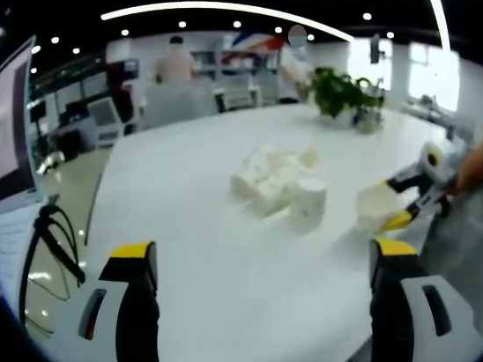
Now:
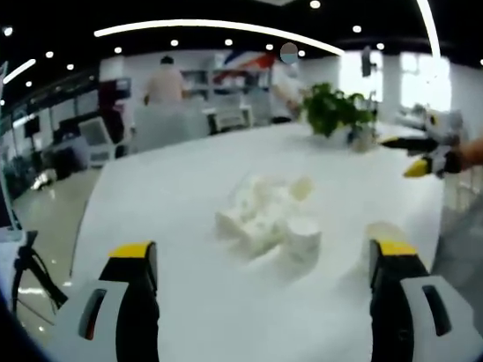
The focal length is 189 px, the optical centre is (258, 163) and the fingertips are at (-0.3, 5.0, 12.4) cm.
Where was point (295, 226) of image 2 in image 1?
[305, 184]
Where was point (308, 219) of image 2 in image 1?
[316, 180]
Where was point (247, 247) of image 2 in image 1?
[259, 206]
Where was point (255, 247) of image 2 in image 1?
[266, 207]
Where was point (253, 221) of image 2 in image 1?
[266, 182]
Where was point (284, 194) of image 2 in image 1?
[293, 160]
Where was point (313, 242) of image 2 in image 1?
[320, 199]
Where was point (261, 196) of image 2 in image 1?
[272, 165]
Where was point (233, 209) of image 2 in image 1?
[247, 171]
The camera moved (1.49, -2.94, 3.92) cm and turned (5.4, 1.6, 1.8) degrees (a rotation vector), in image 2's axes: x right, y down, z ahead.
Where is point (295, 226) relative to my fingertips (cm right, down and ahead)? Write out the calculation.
Same point in image 1: (305, 184)
Lens distortion: too large to triangulate
Estimated depth ≈ 25.7 cm
Right of the camera ≈ 5.4 cm
Down from the camera ≈ 9.1 cm
Offset = (right, down, depth) - fingertips = (5.4, 9.1, 25.7) - (-0.3, 5.0, 12.4) = (5.7, 4.1, 13.3) cm
If I closed now, would that point be between the fingertips? no
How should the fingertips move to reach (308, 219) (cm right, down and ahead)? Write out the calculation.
Same point in image 1: (316, 180)
Lens distortion: too large to triangulate
Estimated depth ≈ 27.1 cm
Right of the camera ≈ 7.7 cm
Down from the camera ≈ 8.6 cm
Offset = (right, down, depth) - fingertips = (7.7, 8.6, 27.1) - (-0.3, 5.0, 12.4) = (8.0, 3.6, 14.7) cm
If I closed now, would that point be between the fingertips? no
